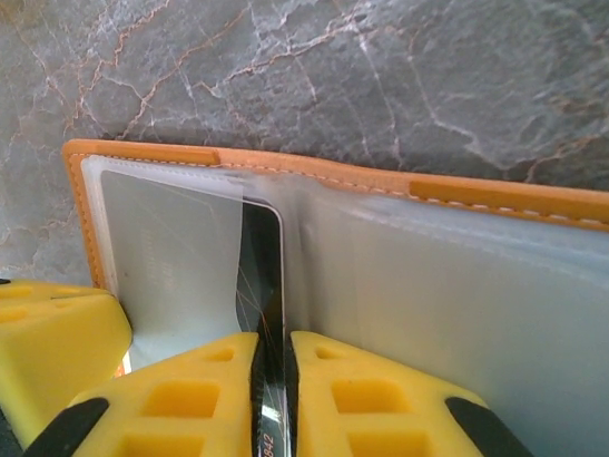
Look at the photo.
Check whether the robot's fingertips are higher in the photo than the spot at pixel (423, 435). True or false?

true

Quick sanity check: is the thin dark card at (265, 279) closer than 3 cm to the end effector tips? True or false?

true

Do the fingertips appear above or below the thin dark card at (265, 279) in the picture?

below

